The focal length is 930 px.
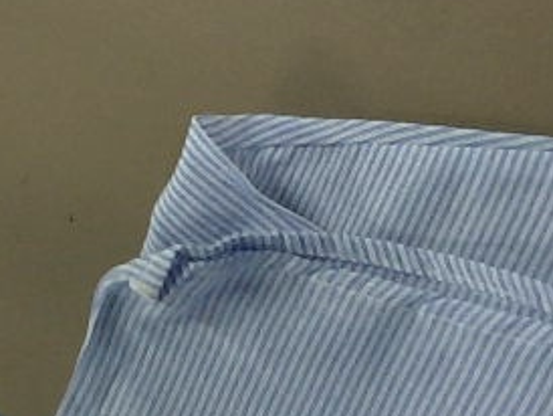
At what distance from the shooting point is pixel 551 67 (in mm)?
228

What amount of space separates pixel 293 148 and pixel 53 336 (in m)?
0.101

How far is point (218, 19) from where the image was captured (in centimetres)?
26.4

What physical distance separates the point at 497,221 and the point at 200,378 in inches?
3.72

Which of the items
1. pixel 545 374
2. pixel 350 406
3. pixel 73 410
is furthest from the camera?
pixel 73 410

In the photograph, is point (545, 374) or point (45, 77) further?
point (45, 77)

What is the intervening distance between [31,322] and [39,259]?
20 millimetres

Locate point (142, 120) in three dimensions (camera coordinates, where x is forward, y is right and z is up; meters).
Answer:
(0.275, -0.040, 0.026)

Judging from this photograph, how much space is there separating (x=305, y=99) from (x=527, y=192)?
0.210 ft

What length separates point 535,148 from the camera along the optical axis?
227mm

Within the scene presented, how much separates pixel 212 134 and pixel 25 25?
0.079 metres

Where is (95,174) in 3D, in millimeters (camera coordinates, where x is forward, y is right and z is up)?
(283, -55, 10)

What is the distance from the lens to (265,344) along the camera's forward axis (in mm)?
259

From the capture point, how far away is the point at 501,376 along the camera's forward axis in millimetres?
231

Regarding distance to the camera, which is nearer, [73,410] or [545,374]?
[545,374]

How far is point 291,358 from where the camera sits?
255 millimetres

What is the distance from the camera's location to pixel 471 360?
0.235 meters

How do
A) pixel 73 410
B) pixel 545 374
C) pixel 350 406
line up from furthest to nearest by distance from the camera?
pixel 73 410 → pixel 350 406 → pixel 545 374

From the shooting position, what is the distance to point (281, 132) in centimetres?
25.3

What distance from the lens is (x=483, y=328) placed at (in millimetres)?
234

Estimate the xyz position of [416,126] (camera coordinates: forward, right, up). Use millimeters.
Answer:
(238, 36, 21)
